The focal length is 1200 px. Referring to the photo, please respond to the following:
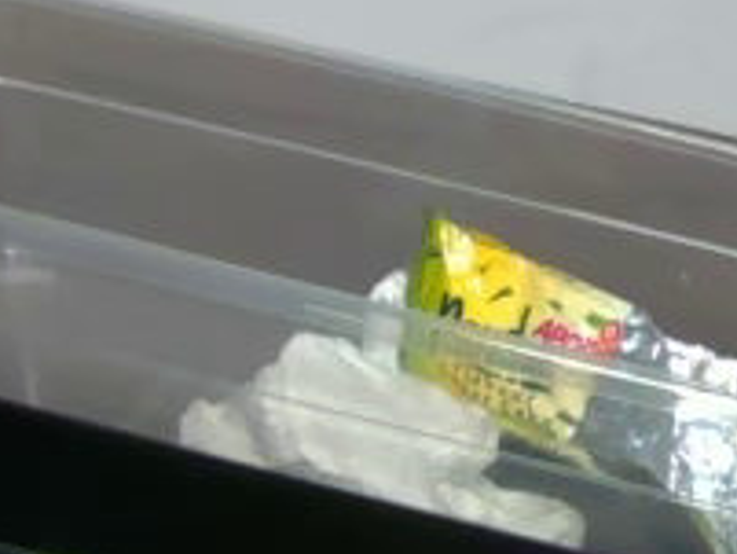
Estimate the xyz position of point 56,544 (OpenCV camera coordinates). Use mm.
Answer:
(-78, 69, 320)

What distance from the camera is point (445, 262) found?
33.6cm

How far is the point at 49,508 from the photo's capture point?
1.039 feet

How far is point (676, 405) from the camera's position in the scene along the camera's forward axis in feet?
0.852

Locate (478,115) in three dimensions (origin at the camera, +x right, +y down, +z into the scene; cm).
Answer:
(3.5, -5.0, 37.3)

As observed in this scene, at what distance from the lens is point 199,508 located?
30.2 cm

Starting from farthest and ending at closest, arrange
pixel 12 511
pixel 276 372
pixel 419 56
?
pixel 419 56 > pixel 12 511 > pixel 276 372

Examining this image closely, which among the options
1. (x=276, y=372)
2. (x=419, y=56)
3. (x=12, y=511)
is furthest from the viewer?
(x=419, y=56)

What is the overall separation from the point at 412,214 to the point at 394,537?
0.140m

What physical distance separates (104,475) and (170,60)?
0.497ft

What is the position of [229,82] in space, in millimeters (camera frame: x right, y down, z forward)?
(-43, -63, 399)

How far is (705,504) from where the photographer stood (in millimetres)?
277

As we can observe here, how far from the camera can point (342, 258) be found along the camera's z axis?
0.420 m

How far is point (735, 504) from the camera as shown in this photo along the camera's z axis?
275 mm

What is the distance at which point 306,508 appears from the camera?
11.51 inches

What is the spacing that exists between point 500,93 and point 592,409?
133 millimetres

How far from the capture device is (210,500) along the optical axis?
30.0cm

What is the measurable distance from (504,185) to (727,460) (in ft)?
0.463

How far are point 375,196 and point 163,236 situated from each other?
0.083 m

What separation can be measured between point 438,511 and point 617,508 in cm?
4.5

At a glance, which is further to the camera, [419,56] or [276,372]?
[419,56]

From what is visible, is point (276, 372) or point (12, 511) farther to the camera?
point (12, 511)
